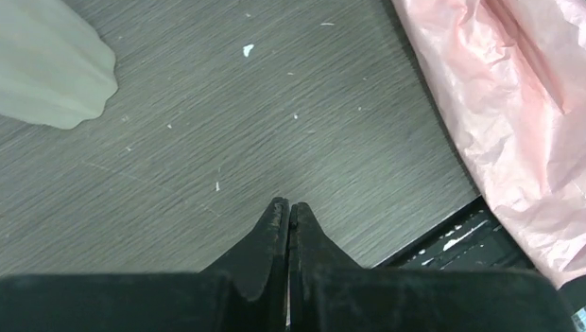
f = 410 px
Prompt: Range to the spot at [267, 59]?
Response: 312 mm

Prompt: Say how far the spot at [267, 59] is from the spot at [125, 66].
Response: 107 mm

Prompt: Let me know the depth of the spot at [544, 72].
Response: 286 mm

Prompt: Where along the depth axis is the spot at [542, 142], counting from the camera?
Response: 294 mm

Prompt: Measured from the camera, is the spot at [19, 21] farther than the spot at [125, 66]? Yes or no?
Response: no

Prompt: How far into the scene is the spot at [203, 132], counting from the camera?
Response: 307 mm

